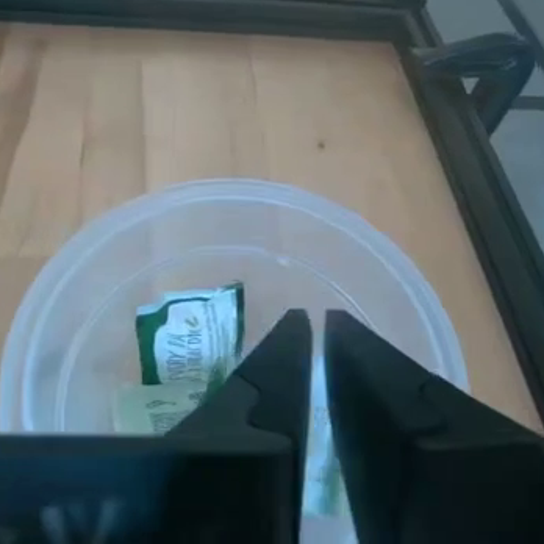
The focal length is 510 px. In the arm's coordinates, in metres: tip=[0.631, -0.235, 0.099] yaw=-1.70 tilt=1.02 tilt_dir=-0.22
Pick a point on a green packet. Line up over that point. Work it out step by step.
Green packet: pixel (189, 325)
Going straight down, the gripper lands at: (252, 468)
Error right in the image ≈ -0.028 m
Error up in the image ≈ 0.035 m
Image right, in the arm's axes = (cos(yaw), sin(yaw)) = (cos(-1.70), sin(-1.70)) = (-0.129, -0.992)
Image up, in the arm's axes = (-sin(yaw), cos(yaw)) = (0.992, -0.129)
Move = error right × image right + error up × image up = -0.028 × (-0.129, -0.992) + 0.035 × (0.992, -0.129) = (0.038, 0.023) m
Target = tip + move = (0.631, -0.235) + (0.038, 0.023) = (0.669, -0.212) m
Distance to move = √(0.038² + 0.023²) = 0.044 m
Already lined up (within 0.02 m)? 0.044 ≥ 0.02, so no
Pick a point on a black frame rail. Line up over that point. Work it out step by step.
Black frame rail: pixel (204, 7)
Going straight down, the gripper lands at: (252, 468)
Error right in the image ≈ -0.040 m
Error up in the image ≈ 0.261 m
Image right, in the arm's axes = (cos(yaw), sin(yaw)) = (cos(-1.70), sin(-1.70)) = (-0.129, -0.992)
Image up, in the arm's axes = (-sin(yaw), cos(yaw)) = (0.992, -0.129)
Move = error right × image right + error up × image up = -0.040 × (-0.129, -0.992) + 0.261 × (0.992, -0.129) = (0.264, 0.006) m
Target = tip + move = (0.631, -0.235) + (0.264, 0.006) = (0.895, -0.229) m
Distance to move = √(0.264² + 0.006²) = 0.264 m
Already lined up (within 0.02 m)? 0.264 ≥ 0.02, so no
